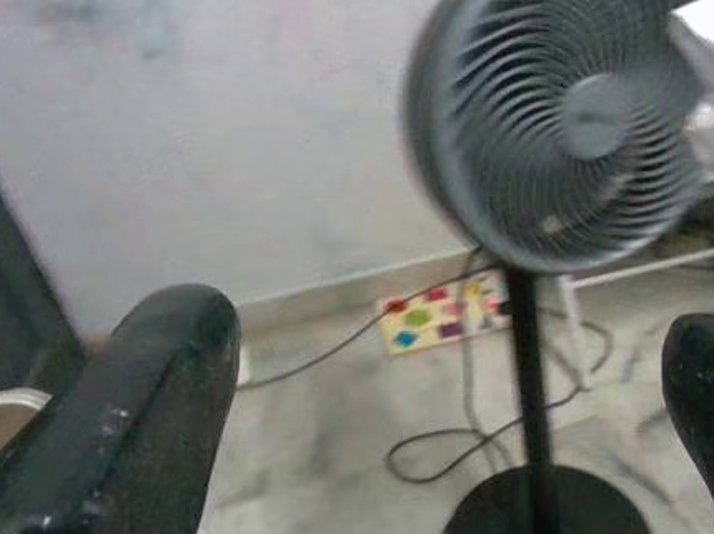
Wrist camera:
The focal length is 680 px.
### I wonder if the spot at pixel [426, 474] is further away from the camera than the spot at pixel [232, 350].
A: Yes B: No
A

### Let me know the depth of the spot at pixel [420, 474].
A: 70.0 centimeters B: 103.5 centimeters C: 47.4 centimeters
B

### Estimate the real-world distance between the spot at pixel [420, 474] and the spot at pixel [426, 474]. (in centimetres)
1.0 centimeters

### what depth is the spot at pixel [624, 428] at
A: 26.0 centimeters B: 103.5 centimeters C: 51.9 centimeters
B

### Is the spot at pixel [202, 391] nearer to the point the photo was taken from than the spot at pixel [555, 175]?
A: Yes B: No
A

